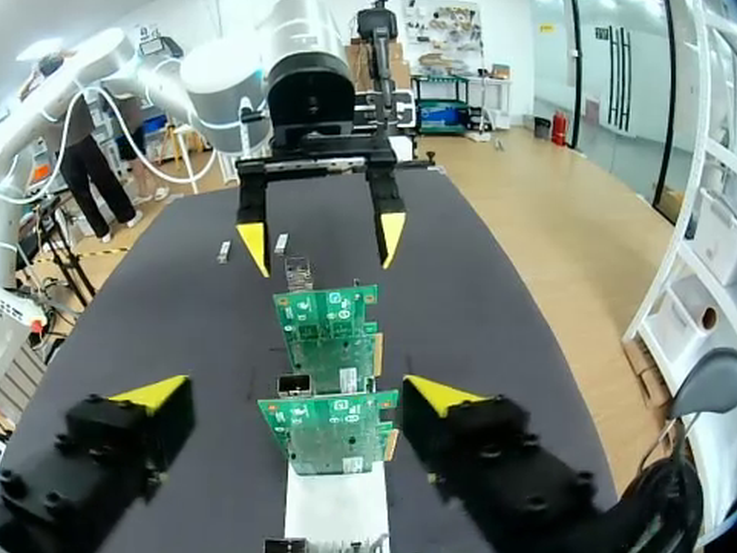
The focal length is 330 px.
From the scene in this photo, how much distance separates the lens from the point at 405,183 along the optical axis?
67.4 cm

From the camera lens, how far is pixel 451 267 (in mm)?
447

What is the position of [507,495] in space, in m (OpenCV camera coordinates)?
(0.031, 0.044, 0.051)

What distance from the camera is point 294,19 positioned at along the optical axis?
27.1 cm

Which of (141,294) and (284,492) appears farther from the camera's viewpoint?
(141,294)

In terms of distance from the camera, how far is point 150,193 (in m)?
2.756

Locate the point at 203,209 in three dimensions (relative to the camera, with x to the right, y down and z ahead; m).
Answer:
(-0.361, -0.150, 0.637)

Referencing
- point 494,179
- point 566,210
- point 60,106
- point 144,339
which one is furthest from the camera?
point 494,179

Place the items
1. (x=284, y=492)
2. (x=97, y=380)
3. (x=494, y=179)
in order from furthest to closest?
(x=494, y=179) > (x=97, y=380) > (x=284, y=492)

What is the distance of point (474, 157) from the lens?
113.43 inches

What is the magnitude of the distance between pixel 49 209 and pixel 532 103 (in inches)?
205.36

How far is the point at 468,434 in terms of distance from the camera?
7.4cm

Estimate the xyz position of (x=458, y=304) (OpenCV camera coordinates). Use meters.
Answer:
(0.113, 0.034, 0.391)

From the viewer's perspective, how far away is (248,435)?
0.847 ft

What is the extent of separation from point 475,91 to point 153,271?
425.3 centimetres

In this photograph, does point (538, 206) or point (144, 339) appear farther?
point (538, 206)

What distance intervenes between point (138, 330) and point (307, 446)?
0.338m

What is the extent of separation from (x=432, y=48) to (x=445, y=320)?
4.027 m

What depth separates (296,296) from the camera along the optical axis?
0.194m

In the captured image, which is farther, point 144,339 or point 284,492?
point 144,339

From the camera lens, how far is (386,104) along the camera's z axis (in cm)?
196.7

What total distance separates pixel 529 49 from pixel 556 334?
4087 mm

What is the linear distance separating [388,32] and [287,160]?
2136mm
